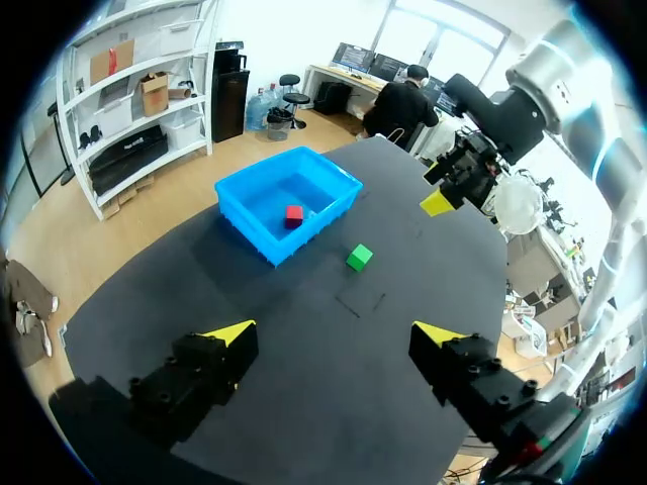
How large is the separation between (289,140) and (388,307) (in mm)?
1997

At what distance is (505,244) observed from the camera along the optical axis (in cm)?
63.3

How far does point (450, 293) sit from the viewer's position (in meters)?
0.403

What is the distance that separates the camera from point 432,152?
2472 millimetres

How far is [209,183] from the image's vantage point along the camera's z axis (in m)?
1.319

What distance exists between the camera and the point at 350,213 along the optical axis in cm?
45.0

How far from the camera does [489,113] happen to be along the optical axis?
5.17 inches

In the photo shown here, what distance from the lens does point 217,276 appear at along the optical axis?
291 mm

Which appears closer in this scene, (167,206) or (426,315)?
(426,315)

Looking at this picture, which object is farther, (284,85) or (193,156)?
(284,85)

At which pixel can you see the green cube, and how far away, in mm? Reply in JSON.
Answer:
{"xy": [359, 257], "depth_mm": 353}

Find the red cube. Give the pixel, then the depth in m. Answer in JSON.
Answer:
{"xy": [295, 214], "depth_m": 0.360}

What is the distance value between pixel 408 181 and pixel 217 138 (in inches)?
70.74

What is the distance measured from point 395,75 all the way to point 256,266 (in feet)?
9.426

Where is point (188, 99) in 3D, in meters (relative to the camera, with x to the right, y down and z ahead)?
(-1.011, -1.033, 0.950)

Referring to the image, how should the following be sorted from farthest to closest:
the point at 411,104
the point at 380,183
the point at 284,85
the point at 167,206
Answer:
the point at 284,85 > the point at 411,104 > the point at 167,206 > the point at 380,183

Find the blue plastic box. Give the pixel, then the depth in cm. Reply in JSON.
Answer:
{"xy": [247, 217], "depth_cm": 28.4}

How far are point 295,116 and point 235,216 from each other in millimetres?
2522

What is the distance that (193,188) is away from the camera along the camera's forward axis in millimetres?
1251

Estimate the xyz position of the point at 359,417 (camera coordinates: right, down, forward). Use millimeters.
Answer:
(36, 238, 225)
